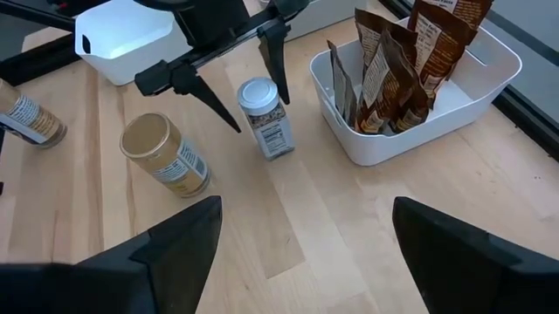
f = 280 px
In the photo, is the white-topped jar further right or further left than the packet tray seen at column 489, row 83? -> left
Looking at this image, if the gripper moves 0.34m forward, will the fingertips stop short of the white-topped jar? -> no
